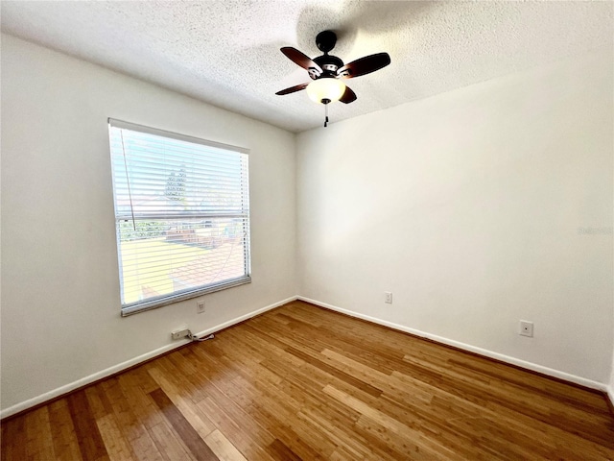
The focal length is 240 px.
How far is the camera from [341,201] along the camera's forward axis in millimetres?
3047

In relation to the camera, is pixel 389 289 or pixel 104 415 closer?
pixel 104 415

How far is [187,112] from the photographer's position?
231 cm

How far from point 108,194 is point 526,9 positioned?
3.02m

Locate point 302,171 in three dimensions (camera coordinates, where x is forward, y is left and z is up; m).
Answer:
(3.42, 0.06, 0.86)

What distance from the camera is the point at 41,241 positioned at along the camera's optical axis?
64.2 inches

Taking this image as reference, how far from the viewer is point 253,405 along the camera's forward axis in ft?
5.34

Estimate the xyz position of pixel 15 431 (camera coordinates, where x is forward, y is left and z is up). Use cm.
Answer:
(143, 177, -122)

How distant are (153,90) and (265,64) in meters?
1.08

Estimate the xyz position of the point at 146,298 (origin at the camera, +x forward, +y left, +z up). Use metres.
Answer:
(2.13, 1.45, -0.61)

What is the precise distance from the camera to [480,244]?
7.02 feet

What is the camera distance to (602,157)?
5.46ft

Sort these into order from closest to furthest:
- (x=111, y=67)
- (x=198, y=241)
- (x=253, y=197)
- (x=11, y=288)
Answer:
1. (x=11, y=288)
2. (x=111, y=67)
3. (x=198, y=241)
4. (x=253, y=197)

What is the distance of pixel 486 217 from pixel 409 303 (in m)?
1.13

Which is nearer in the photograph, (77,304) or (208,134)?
(77,304)

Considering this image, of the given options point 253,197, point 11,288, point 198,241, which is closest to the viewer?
point 11,288

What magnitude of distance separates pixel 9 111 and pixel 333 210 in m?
2.81

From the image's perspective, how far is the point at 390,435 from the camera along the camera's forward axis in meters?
1.40

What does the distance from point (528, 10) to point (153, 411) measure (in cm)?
334

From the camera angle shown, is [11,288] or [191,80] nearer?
[11,288]

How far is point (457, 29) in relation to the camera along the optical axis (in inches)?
57.7

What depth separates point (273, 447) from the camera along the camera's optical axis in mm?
1335

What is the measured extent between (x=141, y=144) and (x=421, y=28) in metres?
2.28
